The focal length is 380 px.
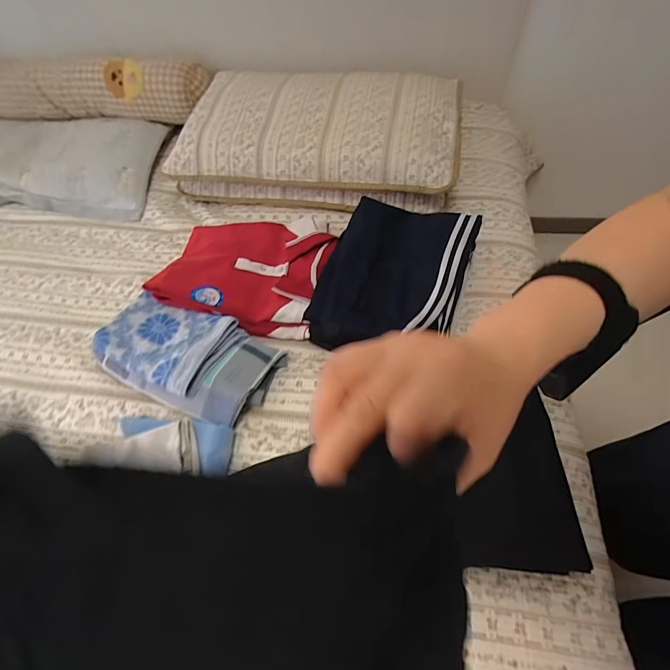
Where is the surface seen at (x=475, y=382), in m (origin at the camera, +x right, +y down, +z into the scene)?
(0.064, 0.022, 0.175)

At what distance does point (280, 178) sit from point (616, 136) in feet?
3.596

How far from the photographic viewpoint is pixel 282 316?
718 millimetres

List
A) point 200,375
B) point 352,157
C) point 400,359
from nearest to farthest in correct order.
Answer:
point 400,359 → point 200,375 → point 352,157

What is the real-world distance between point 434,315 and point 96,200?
0.919 metres

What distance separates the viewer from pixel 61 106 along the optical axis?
1.129m

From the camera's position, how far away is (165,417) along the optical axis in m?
0.647

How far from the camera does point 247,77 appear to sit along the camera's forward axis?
95.9 centimetres

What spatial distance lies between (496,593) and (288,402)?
1.277ft

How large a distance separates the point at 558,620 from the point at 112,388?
75.1 cm

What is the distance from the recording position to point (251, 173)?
88.3 cm

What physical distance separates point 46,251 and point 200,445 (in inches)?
28.00

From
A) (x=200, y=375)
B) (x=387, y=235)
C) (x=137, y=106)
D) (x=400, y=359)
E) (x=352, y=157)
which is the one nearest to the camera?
(x=400, y=359)

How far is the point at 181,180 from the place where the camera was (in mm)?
922

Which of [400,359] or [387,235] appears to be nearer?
[400,359]

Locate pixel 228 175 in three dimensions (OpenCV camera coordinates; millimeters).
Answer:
(-251, -373, 900)

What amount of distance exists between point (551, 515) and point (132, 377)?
68.1cm

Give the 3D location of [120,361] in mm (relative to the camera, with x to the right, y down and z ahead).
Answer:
(-370, 45, 663)

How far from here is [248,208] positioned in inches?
37.43

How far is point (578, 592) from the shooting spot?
1.590 feet

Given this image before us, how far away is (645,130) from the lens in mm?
1261

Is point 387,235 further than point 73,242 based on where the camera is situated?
No

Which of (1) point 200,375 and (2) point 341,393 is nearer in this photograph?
(2) point 341,393
